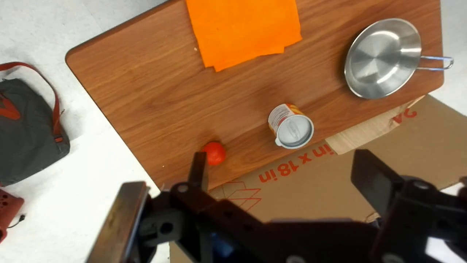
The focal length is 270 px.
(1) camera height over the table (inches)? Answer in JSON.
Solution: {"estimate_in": 17.5}
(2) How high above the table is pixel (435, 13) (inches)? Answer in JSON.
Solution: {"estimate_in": 0.0}
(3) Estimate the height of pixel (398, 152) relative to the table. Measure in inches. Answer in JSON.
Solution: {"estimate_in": 2.7}
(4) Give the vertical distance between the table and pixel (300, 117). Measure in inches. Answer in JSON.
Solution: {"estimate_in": 2.2}
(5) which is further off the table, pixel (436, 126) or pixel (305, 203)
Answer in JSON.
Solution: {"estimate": "pixel (305, 203)"}
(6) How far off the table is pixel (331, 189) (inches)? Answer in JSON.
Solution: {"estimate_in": 3.6}
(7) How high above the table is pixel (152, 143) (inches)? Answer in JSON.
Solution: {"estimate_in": 0.0}
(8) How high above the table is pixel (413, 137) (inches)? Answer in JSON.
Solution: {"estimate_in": 2.0}
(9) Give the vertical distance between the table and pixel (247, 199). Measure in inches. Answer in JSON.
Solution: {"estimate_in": 1.8}
